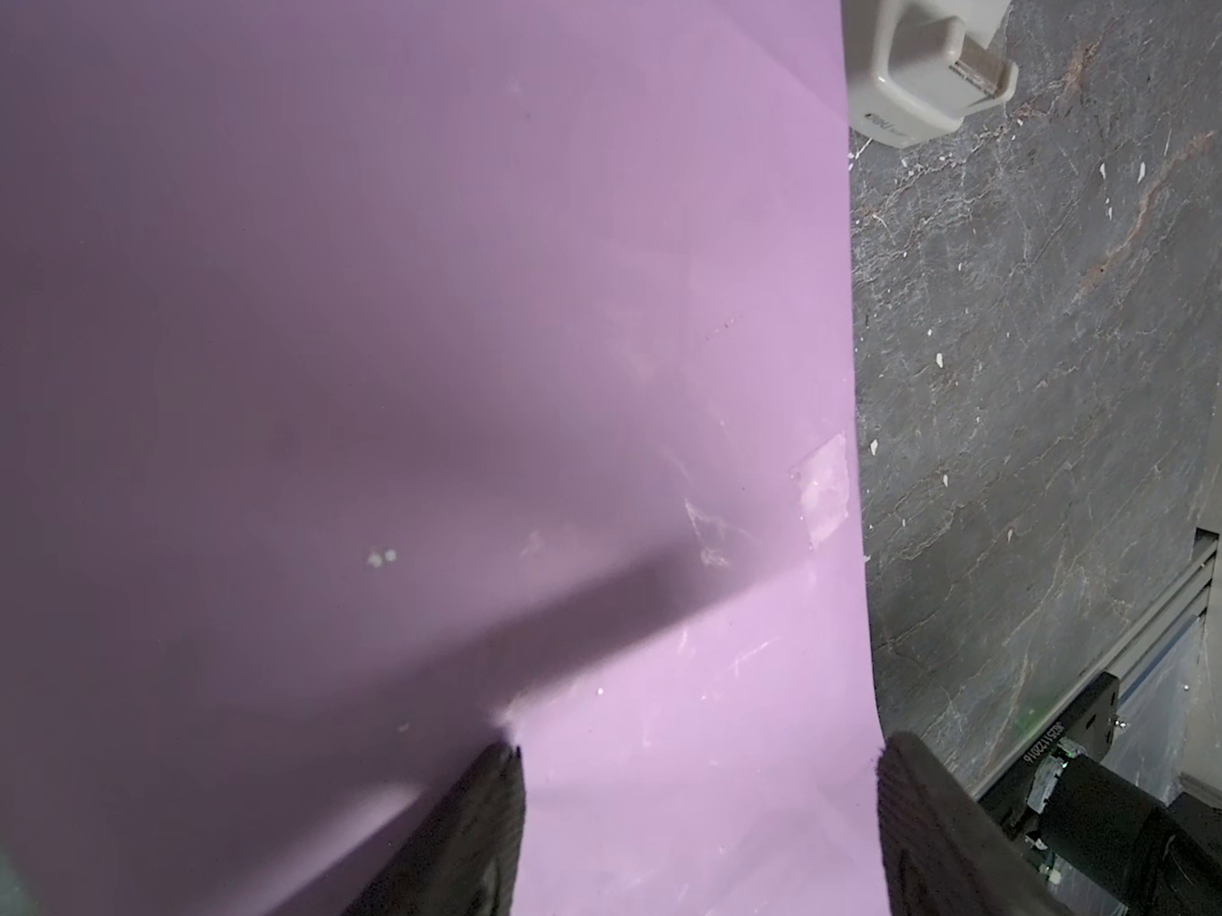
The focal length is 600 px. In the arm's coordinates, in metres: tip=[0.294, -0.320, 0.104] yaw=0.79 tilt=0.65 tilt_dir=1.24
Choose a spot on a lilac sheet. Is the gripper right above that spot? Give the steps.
Lilac sheet: pixel (347, 324)
Where the gripper would land: (649, 729)
Offset right in the image: about -0.040 m
Offset up in the image: about 0.067 m
Image right, in the arm's axes = (cos(yaw), sin(yaw)) = (cos(0.79), sin(0.79)) = (0.704, 0.710)
Image up, in the arm's axes = (-sin(yaw), cos(yaw)) = (-0.710, 0.704)
Move = offset right * image right + offset up * image up = -0.040 * (0.704, 0.710) + 0.067 * (-0.710, 0.704) = (-0.076, 0.019) m
Target = tip + move = (0.294, -0.320) + (-0.076, 0.019) = (0.218, -0.301) m
Distance to move = sqrt((-0.076)^2 + 0.019^2) = 0.078 m
Lined up (within 0.02 m)? 0.078 >= 0.02, so no
